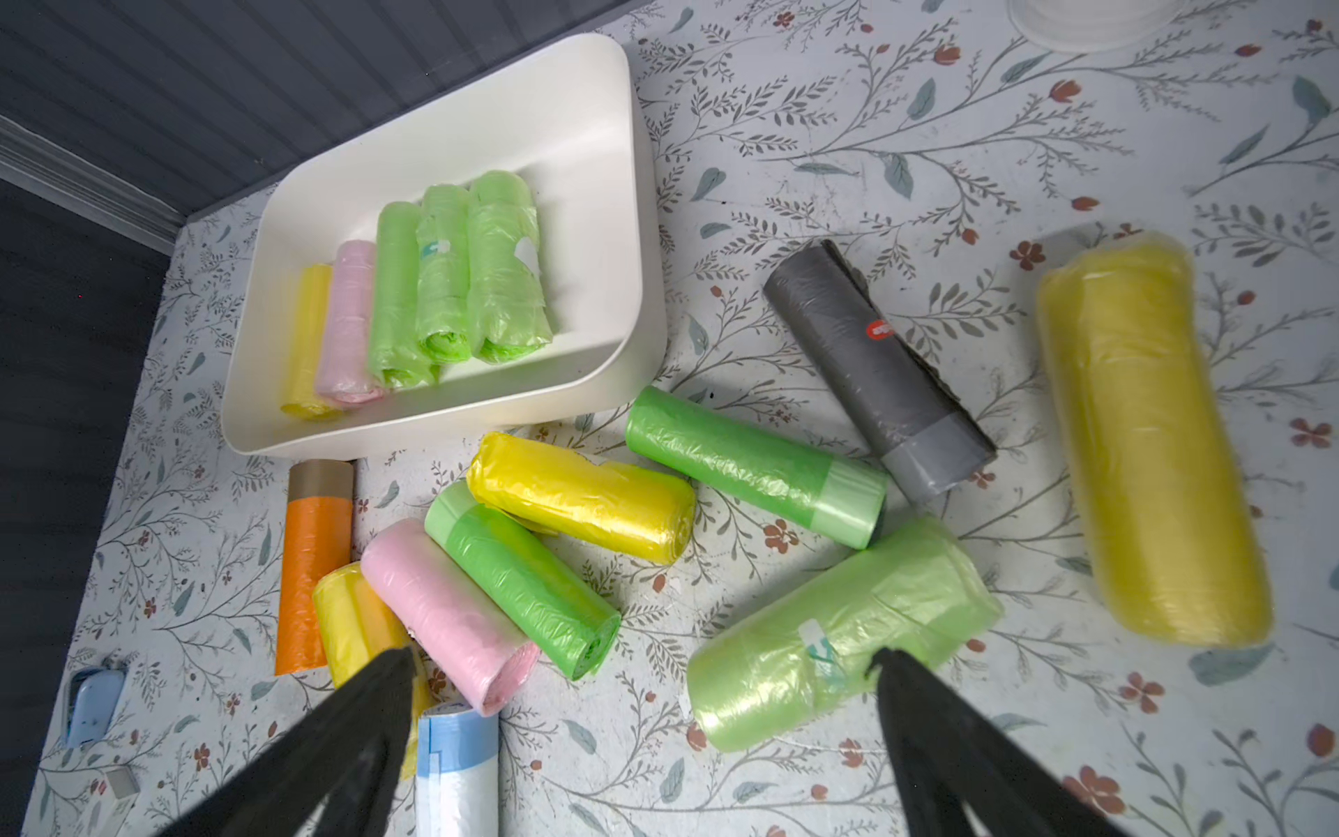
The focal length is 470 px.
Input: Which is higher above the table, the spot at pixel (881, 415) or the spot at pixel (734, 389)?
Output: The spot at pixel (881, 415).
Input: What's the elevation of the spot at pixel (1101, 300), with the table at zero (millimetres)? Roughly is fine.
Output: 43 mm.
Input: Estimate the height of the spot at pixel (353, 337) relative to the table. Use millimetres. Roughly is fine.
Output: 48 mm.
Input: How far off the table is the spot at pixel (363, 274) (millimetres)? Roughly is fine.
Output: 45 mm.
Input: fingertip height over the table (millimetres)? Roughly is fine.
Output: 200 mm.
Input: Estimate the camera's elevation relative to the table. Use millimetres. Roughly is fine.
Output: 300 mm.
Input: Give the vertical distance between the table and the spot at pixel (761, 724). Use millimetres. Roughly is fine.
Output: 48 mm.
